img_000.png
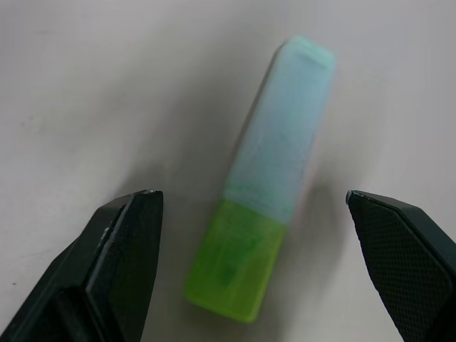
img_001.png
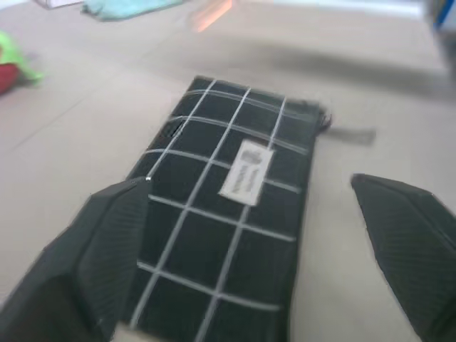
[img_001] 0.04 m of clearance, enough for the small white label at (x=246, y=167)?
Yes.

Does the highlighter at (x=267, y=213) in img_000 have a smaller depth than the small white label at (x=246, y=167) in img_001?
Yes.

